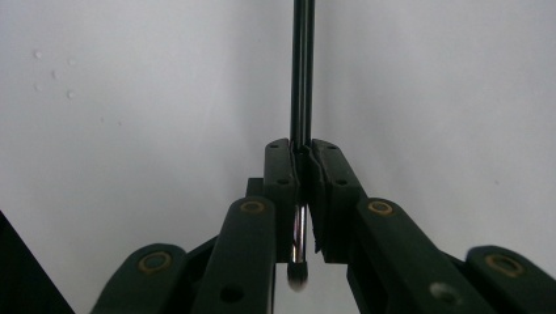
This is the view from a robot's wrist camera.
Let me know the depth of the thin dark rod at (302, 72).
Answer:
Somewhere near 3.3 inches.
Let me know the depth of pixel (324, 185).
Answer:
Somewhere near 3.1 inches.
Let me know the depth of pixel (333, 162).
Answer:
Somewhere near 3.4 inches.
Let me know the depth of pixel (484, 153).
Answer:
Somewhere near 5.8 inches.
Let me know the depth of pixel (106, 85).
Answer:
Somewhere near 5.2 inches.
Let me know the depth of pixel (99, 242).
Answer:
Somewhere near 5.5 inches.
